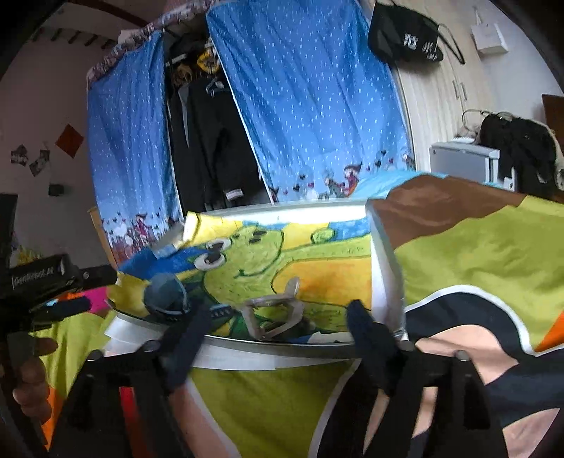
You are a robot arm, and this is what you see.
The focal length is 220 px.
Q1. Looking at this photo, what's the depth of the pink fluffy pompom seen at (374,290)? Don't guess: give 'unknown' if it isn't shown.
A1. unknown

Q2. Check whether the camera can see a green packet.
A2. no

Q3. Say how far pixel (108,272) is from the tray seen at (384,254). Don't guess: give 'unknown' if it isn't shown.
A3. 281 mm

